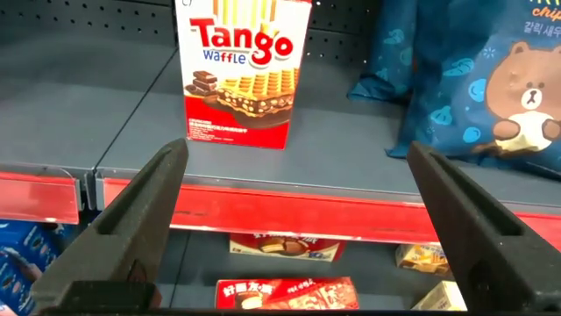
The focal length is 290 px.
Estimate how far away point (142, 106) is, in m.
0.314
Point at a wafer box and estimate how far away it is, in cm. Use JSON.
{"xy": [244, 71], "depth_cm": 23.2}
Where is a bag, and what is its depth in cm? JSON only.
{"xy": [474, 71], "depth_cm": 25.9}
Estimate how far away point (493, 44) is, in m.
0.251
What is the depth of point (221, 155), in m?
0.269
